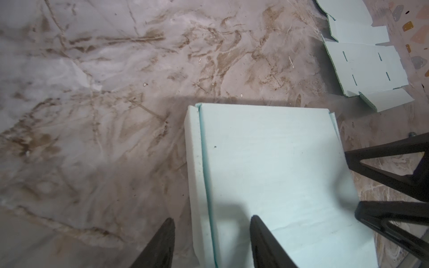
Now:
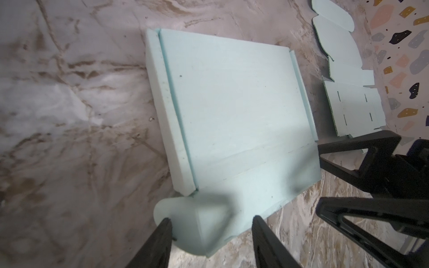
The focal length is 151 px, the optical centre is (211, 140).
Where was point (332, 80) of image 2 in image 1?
[336, 40]
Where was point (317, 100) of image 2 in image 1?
[319, 61]
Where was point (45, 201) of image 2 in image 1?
[60, 153]
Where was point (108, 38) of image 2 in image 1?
[101, 17]
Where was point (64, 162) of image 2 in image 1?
[72, 121]
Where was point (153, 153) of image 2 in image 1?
[149, 114]
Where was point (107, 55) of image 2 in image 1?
[101, 32]
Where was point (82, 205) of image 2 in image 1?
[90, 156]
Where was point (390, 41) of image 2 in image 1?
out of view
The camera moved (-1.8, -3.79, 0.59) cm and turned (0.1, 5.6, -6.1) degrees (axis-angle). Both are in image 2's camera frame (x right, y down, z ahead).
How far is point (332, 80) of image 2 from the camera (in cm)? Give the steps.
Same point in image 1: (336, 40)
Lens distortion: small, but non-square pixels can throw off triangulation
Depth by eye: about 30.1 cm
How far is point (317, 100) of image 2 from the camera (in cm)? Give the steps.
Same point in image 1: (319, 61)
Lens distortion: small, but non-square pixels can throw off triangulation
Depth by eye: about 25.9 cm
